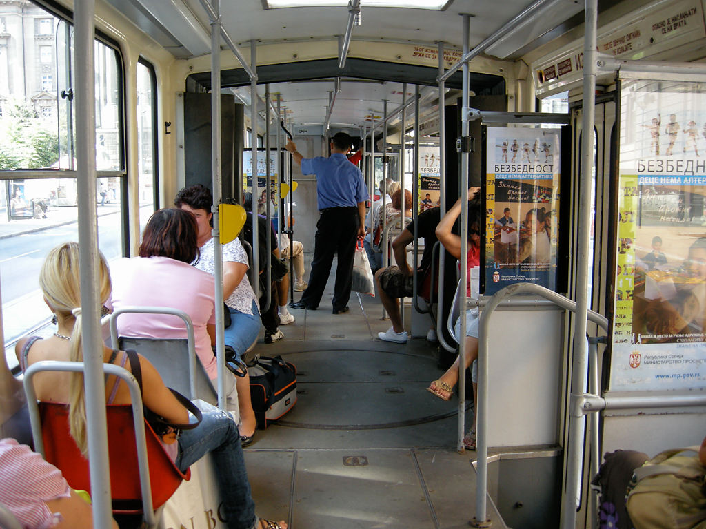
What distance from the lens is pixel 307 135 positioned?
13.1 meters

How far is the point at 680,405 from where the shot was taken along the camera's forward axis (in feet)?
7.43

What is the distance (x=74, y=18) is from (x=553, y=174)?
265cm

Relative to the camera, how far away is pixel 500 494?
347cm

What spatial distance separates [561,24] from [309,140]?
951cm

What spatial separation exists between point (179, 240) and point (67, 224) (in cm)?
53

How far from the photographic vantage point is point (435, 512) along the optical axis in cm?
297

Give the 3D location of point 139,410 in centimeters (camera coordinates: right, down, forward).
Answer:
(-61, 42, 178)

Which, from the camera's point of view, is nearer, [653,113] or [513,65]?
[653,113]

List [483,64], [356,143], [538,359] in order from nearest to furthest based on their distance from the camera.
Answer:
[538,359] → [483,64] → [356,143]

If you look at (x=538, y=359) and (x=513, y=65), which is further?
(x=513, y=65)

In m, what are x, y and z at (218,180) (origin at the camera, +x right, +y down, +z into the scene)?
(-0.59, -0.37, 2.76)

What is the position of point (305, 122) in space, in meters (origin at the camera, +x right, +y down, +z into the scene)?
(-0.88, -2.61, 11.48)

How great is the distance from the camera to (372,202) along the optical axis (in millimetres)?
10727

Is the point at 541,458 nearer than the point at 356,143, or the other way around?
the point at 541,458

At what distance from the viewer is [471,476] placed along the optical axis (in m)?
3.32

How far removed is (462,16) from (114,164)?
2.37 m

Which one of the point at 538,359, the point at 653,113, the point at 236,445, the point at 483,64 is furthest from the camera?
the point at 483,64

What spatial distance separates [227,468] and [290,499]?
620 millimetres

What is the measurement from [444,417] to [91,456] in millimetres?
3087

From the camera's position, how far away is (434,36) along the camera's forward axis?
4609 millimetres

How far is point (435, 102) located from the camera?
311 inches

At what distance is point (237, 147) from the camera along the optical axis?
5.31m
